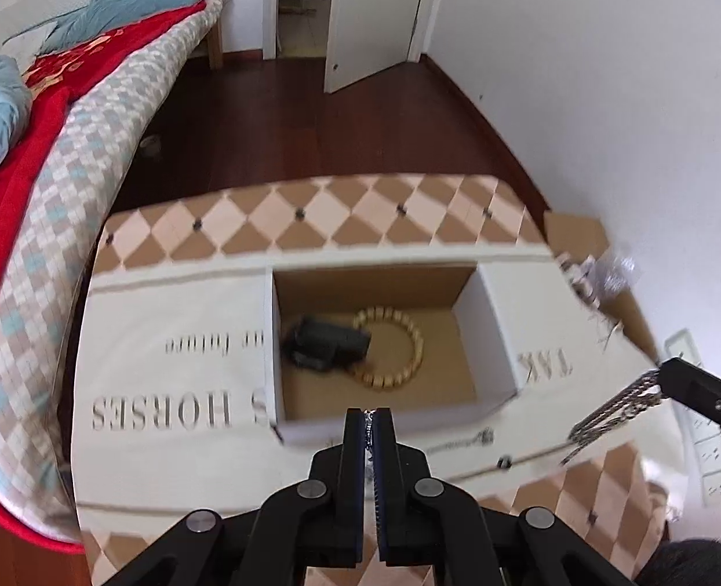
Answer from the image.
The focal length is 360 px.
Measured from the camera, the point at x=591, y=80 sits behind the point at x=337, y=528 by 702 millimetres.
Comparing the point at x=508, y=241 and the point at x=301, y=490, the smaller distance from the camera belongs to the point at x=301, y=490.
In this photo, of the point at x=199, y=141 and the point at x=420, y=84, the more distant one is the point at x=420, y=84.
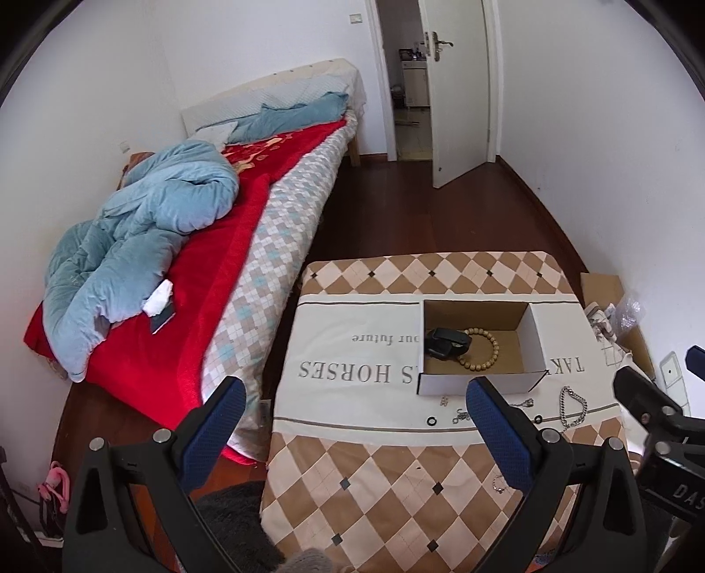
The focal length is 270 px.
Measured from the camera, the point at x=424, y=418 sits behind the point at x=314, y=498 by 58 millimetres.
Comparing the point at x=148, y=407 and the point at x=408, y=186, the smaller distance from the camera belongs to the point at x=148, y=407.
In this photo, of the point at x=214, y=237 and the point at x=222, y=110, the more distant one is the point at x=222, y=110.
